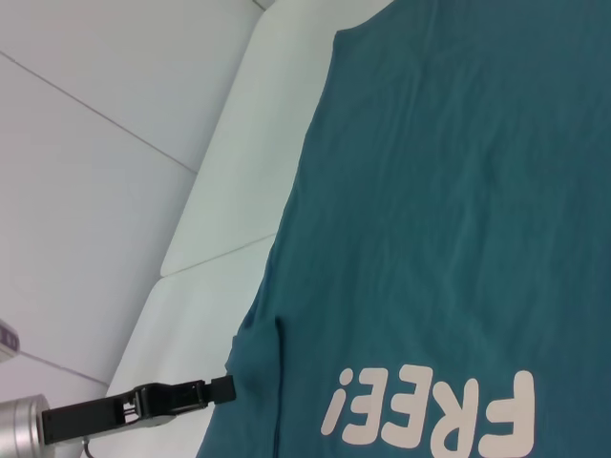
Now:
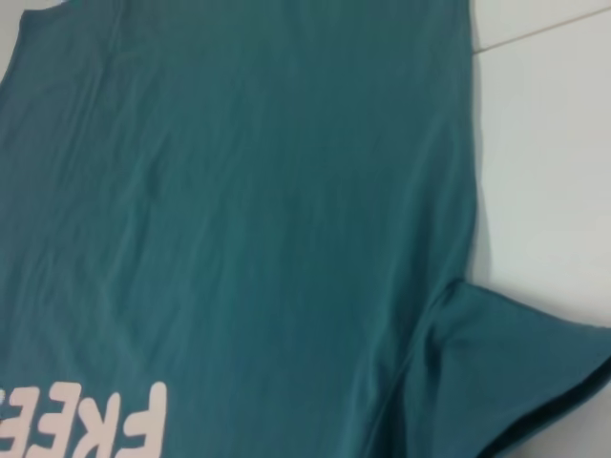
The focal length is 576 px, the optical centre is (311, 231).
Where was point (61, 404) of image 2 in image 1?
[413, 385]
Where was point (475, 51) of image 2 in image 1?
out of view
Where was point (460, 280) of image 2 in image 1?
out of view
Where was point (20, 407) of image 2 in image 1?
[370, 386]
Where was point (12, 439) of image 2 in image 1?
[366, 415]
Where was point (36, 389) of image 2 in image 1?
[385, 370]
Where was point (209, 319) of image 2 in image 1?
[578, 308]
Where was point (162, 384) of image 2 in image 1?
[527, 373]
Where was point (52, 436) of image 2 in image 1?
[407, 415]
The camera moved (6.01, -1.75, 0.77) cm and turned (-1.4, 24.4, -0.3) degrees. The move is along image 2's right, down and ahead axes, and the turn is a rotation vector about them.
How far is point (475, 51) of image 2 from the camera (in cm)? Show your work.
Match in image 1: out of view, so can't triangulate
Depth ≈ 33.2 cm
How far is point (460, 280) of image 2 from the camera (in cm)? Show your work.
Match in image 1: out of view, so can't triangulate
Depth ≈ 26.8 cm
